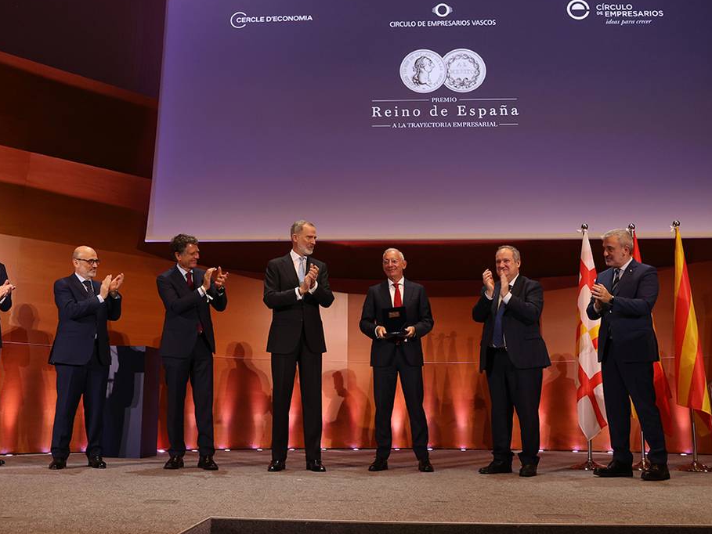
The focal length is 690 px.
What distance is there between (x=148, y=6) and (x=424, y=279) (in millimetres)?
3968

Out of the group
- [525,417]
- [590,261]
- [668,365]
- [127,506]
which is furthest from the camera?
[668,365]

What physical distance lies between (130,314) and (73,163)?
1399 millimetres

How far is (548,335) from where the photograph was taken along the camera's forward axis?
6591mm

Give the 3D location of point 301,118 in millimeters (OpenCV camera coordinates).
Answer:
(-446, -1222, 5639)

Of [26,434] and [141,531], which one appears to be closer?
[141,531]

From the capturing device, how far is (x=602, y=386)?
4.60 metres

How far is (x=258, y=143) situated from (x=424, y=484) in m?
3.19

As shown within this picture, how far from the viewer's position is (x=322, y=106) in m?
5.66

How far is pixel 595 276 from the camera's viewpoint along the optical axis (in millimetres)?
5255

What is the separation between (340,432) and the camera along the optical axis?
656 cm

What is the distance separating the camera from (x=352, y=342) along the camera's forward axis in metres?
6.72

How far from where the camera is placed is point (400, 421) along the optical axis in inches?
257

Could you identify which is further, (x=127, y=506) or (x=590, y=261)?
(x=590, y=261)

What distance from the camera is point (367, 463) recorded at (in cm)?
478

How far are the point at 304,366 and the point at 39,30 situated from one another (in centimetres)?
430

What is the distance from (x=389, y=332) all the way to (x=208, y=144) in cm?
231

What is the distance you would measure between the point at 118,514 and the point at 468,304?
481cm

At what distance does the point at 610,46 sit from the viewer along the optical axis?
18.5 ft

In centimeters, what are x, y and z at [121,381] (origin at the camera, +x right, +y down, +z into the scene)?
(-181, 88, 524)

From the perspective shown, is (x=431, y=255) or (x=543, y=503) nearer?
(x=543, y=503)

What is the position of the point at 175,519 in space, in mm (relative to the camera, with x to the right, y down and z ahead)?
(-613, 859, 2316)

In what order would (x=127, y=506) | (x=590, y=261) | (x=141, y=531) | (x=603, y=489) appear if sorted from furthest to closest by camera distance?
(x=590, y=261) → (x=603, y=489) → (x=127, y=506) → (x=141, y=531)
